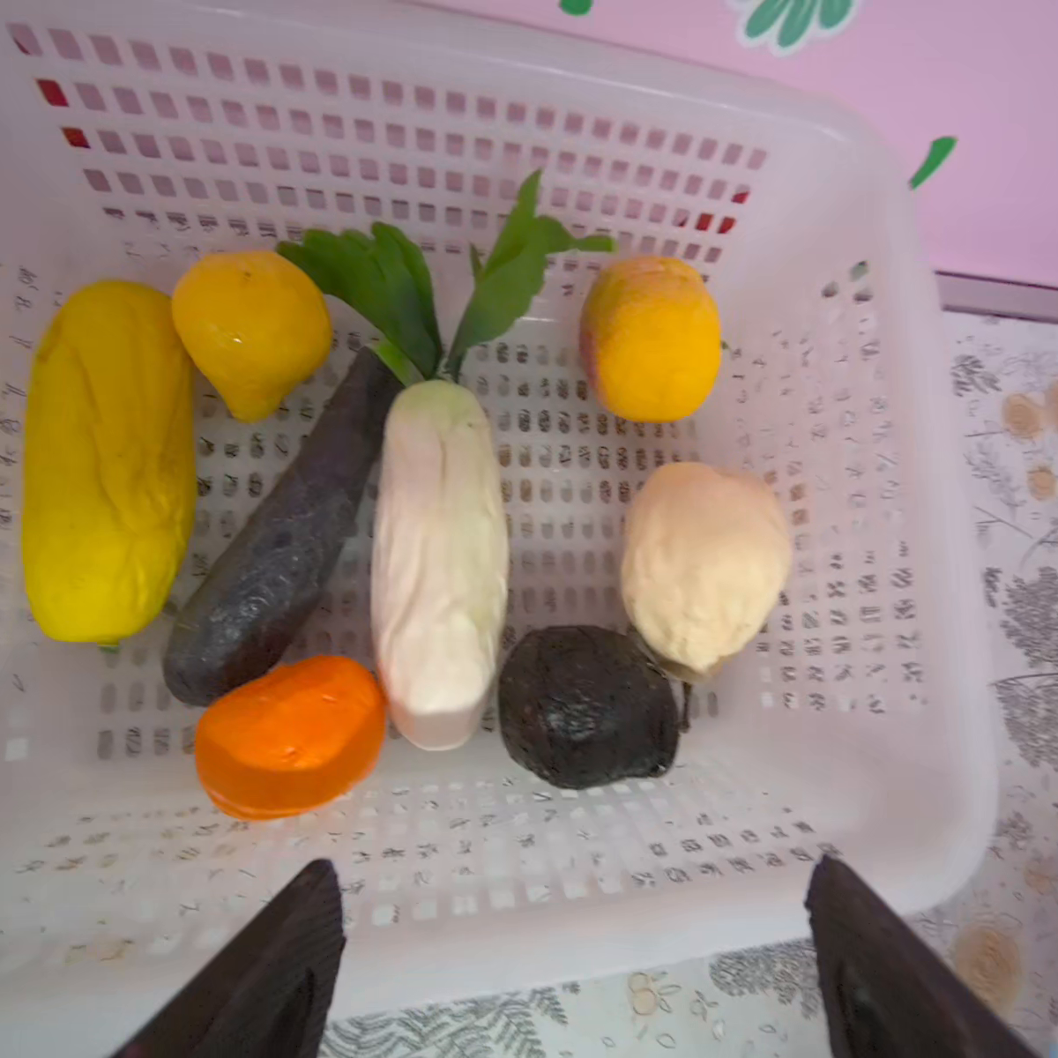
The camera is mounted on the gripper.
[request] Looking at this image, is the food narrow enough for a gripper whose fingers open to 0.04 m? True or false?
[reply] false
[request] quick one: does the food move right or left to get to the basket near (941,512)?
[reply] right
